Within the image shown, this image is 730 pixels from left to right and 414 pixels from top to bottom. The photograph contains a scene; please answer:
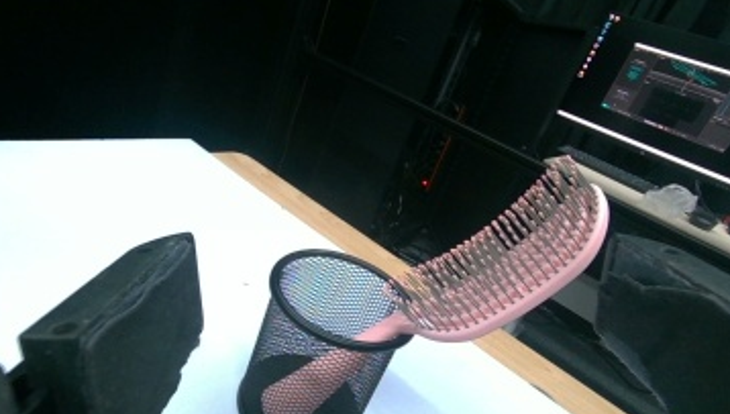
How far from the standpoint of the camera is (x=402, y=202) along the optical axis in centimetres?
206.4

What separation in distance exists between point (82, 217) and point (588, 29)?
1541 millimetres

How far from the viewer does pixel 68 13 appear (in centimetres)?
103.8

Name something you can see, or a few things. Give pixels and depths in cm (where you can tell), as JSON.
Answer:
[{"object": "pink hairbrush", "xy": [498, 268], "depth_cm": 21.7}, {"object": "black mesh cup", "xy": [321, 353]}]

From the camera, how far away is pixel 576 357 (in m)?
1.81

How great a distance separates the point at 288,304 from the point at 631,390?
1967 mm

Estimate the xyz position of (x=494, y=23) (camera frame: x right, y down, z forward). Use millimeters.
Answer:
(542, -769, 1886)

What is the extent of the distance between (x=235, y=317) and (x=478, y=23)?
6.187 feet

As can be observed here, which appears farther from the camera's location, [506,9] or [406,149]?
[406,149]

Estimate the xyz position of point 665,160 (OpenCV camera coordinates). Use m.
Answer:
(0.942, -0.146, 1.396)

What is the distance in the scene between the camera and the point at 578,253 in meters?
0.20

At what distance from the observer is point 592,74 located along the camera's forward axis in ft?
4.84

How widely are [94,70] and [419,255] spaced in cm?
146.3

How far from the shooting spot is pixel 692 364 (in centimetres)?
6.9

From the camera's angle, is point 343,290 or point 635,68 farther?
point 635,68

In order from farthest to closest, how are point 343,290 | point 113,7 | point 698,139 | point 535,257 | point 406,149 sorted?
point 406,149
point 698,139
point 113,7
point 343,290
point 535,257

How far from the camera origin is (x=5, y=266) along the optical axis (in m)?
0.31

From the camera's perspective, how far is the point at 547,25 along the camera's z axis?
5.258ft
